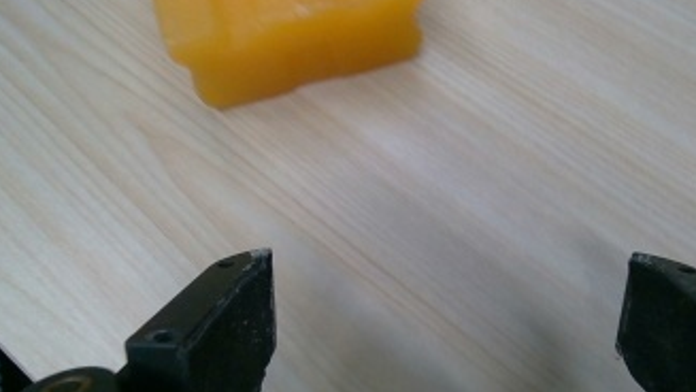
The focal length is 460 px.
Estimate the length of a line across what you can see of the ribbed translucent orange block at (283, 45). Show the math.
Physical size ~ 7.2 cm
Opposite edges: (167, 45), (418, 45)
Size in pixels = 418 - 167 = 251 px
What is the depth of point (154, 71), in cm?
14.9
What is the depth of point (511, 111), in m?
0.143
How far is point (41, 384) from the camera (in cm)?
6.0
